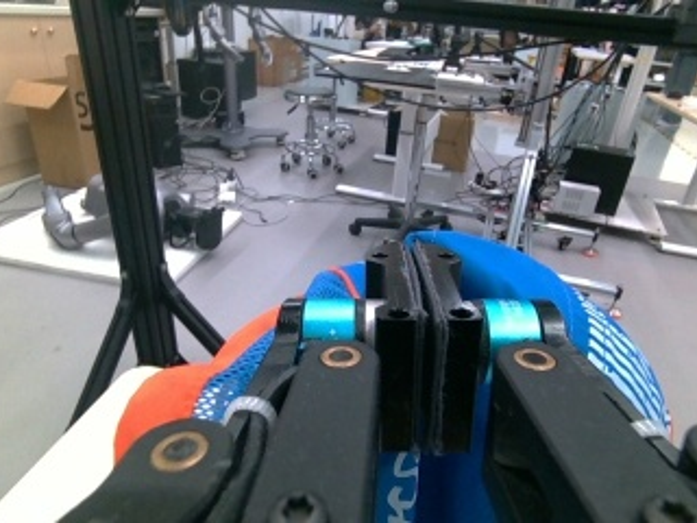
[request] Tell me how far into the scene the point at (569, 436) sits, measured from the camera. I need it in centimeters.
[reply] 5.6 cm
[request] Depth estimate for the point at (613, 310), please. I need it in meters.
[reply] 1.829 m
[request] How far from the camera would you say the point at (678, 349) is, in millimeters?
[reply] 1628 mm
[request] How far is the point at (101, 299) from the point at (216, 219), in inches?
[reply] 21.0 in
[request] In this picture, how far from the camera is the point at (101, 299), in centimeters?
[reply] 166.8 cm
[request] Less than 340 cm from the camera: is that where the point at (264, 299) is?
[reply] yes
